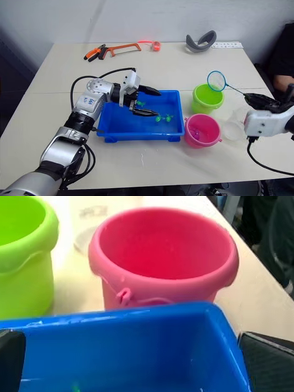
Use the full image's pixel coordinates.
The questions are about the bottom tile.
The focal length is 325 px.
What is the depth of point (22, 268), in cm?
24.4
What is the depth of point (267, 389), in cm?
8.2
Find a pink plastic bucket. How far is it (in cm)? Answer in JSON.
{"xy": [164, 256], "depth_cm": 29.6}
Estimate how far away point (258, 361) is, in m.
0.09
